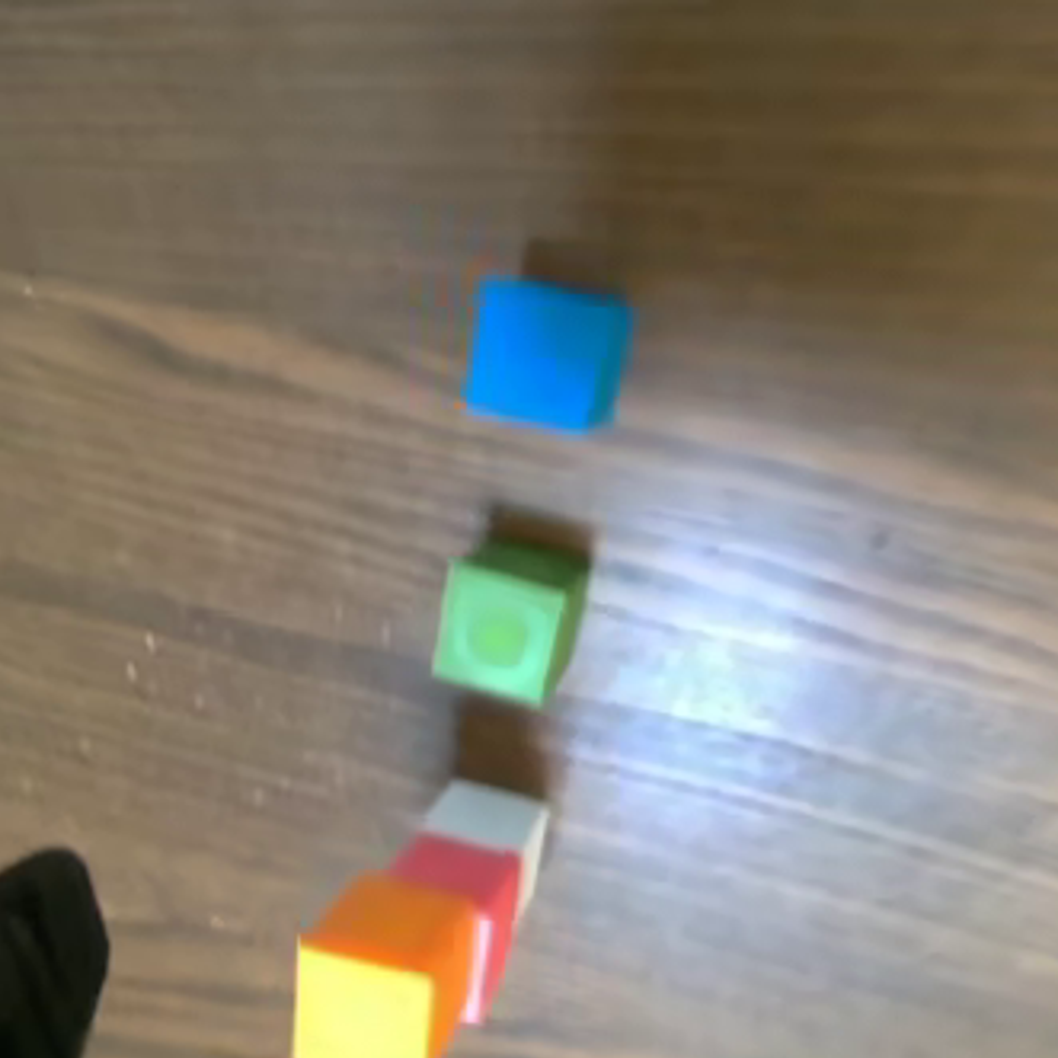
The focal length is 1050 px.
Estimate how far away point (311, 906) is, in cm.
27.7
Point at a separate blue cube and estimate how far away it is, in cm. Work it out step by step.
Position in the image: (554, 334)
Edge pixels: (473, 342), (620, 370)
Size in pixels = sqrt((620 - 473)^2 + (370 - 342)^2) = 150 px
True size ≈ 3.1 cm
Distance = focal length * true size / size in pixels = 1050 * 3.1 / 150 = 21.7 cm
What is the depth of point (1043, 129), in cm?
20.7
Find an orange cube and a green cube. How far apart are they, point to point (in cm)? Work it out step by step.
Orange cube: at (385, 960), depth ≈ 19.0 cm
Green cube: at (519, 580), depth ≈ 21.9 cm
Difference across the image ≈ 7.3 cm
Depth difference = 21.9 - 19.0 = 2.9 cm
Total distance = sqrt(difference across the image^2 + depth difference^2) = sqrt(7.3^2 + 2.9^2) = 7.9 cm
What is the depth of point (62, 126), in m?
0.245
